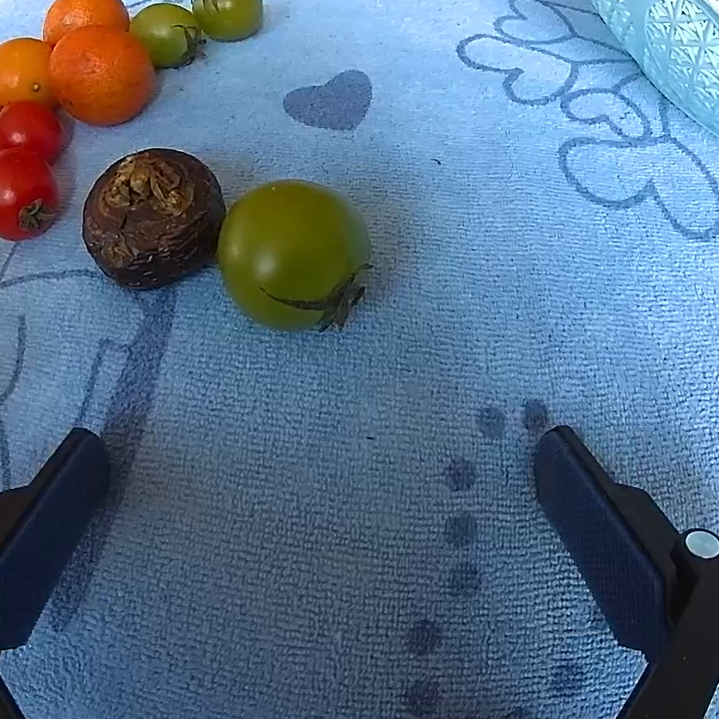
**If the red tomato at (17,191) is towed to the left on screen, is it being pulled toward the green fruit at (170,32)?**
No

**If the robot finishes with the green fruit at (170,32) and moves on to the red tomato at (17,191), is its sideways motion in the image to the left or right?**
Left

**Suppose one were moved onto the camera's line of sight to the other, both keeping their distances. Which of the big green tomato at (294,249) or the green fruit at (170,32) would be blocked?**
The green fruit

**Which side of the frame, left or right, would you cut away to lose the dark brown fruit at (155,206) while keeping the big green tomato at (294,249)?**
Left

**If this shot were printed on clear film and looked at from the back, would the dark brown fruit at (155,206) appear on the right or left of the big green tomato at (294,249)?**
Right

